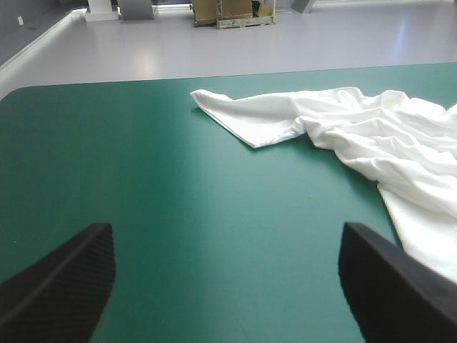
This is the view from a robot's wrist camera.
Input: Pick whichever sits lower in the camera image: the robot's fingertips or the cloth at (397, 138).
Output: the robot's fingertips
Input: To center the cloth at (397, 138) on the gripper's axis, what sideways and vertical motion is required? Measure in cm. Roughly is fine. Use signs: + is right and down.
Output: (20, 6)
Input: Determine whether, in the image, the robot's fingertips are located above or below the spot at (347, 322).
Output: above
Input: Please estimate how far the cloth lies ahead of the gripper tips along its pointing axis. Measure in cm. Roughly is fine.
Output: 29
